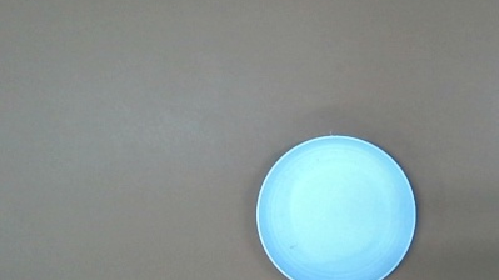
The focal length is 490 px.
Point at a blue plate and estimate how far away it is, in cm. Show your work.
Pixel: (337, 205)
Opposite edges: (257, 215), (415, 215)
Apparent span = 415 - 257 = 158 px
Real span ~ 19.9 cm
Depth = focal length * real span / apparent span = 490 * 19.9 / 158 = 61.7 cm
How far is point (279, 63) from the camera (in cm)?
61.5
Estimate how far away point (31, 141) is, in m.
0.63
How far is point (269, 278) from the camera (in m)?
0.64
